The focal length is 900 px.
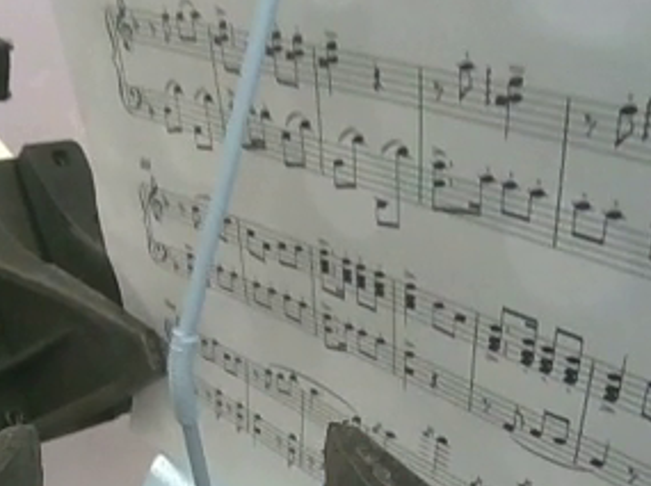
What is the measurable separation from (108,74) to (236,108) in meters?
0.04

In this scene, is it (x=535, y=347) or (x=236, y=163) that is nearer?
(x=535, y=347)

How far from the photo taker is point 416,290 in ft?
0.56

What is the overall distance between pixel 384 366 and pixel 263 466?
61 millimetres

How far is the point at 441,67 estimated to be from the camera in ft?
0.49

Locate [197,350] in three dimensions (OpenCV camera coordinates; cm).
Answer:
(-3.3, 2.8, 23.1)

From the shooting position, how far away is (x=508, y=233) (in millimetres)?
154

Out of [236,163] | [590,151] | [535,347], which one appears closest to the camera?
[590,151]

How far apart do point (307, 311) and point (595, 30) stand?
0.287 ft

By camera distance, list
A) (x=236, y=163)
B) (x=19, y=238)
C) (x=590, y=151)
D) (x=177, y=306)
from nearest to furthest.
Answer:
(x=590, y=151) → (x=236, y=163) → (x=177, y=306) → (x=19, y=238)

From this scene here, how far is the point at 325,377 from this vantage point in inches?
7.87

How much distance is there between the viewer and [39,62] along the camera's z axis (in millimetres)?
640

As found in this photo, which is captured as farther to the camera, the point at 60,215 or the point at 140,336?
the point at 60,215

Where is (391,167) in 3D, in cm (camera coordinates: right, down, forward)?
(1.1, -1.3, 16.2)

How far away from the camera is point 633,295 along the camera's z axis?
0.464 ft

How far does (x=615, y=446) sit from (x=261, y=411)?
3.64 inches

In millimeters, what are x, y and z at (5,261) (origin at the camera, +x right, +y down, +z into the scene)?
(-95, 5, 258)

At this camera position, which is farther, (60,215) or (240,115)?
(60,215)

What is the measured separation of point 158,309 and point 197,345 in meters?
0.02

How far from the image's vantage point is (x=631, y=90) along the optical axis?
0.13 m

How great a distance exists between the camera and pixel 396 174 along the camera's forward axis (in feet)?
0.53

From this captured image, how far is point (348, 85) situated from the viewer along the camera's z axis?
15.9cm
